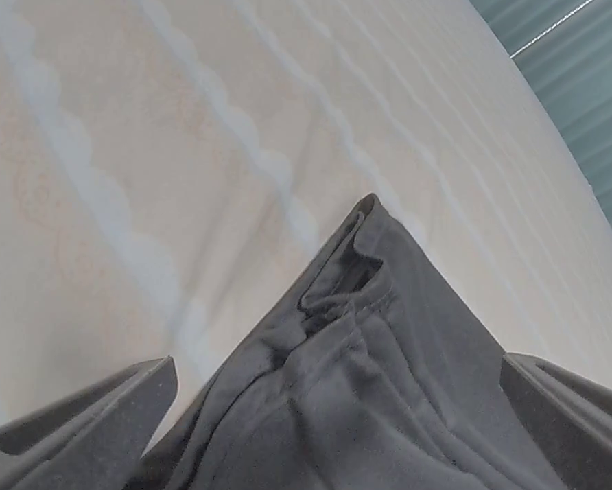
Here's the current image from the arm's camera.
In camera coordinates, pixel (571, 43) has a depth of 1.092m.
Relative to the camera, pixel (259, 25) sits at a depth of 0.219m.
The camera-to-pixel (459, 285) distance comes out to 0.246m.
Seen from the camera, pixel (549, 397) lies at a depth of 0.069m.
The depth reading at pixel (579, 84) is 1.157m.
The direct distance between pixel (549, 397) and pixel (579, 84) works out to 1.708m.
